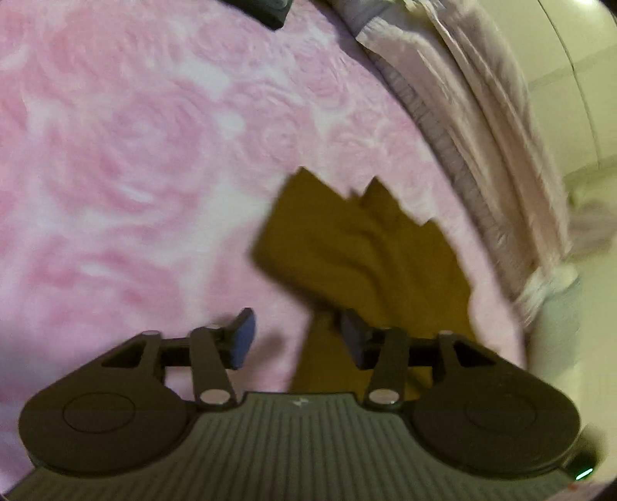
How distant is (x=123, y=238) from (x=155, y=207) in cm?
2.5

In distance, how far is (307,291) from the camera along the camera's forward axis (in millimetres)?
190

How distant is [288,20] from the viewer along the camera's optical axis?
0.920 ft

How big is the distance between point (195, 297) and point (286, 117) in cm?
17.3

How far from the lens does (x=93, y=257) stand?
11.3 centimetres

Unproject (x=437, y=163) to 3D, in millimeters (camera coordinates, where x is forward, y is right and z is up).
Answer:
(452, 239, 155)

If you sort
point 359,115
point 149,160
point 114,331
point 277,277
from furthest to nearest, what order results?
point 359,115
point 277,277
point 149,160
point 114,331

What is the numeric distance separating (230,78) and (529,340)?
3.711 ft

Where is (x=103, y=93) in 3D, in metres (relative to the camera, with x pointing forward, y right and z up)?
(0.126, -0.122, 0.097)

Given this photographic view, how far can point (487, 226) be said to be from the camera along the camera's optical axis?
560 millimetres

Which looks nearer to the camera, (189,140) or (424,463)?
(424,463)

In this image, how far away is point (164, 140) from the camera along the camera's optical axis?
153 mm

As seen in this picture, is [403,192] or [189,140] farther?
[403,192]

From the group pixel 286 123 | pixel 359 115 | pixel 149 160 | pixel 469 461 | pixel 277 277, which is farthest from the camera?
pixel 359 115

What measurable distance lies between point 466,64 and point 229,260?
20.11 inches

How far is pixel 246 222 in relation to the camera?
181 mm

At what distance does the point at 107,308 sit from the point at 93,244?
0.104 feet

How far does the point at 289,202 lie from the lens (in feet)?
0.663

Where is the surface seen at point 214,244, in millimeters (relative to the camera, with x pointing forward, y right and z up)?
(162, -50, 4)

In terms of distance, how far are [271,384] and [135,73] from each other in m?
0.222

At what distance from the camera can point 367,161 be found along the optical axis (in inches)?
11.81

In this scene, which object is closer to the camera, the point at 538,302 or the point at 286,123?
the point at 286,123

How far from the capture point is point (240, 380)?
0.489 feet
